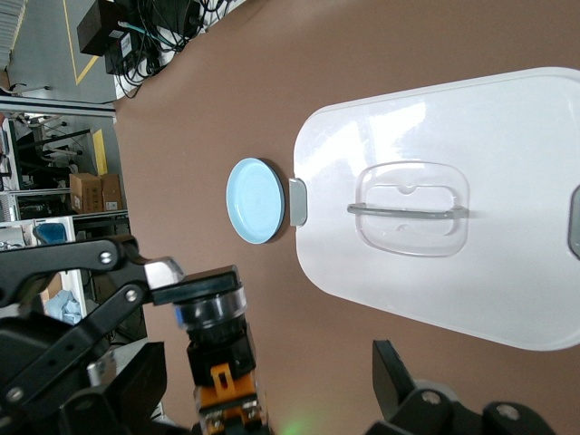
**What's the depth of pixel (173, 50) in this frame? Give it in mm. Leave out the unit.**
916

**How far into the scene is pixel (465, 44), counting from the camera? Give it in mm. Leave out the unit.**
440

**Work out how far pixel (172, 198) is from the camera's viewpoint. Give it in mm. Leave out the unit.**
1035

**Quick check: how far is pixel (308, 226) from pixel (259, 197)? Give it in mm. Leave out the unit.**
302

